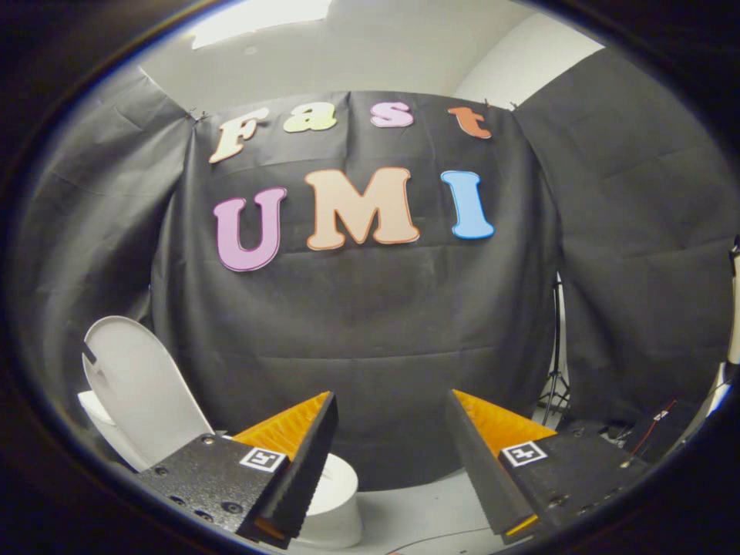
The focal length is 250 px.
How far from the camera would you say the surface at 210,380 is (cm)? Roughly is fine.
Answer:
64 cm.
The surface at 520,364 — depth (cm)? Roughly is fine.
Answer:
73 cm.
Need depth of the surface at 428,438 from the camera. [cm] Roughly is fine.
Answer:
63 cm.
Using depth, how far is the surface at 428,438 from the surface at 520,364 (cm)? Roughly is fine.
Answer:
45 cm.
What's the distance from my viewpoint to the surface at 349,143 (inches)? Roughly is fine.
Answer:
33 in.
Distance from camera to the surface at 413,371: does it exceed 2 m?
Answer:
No.
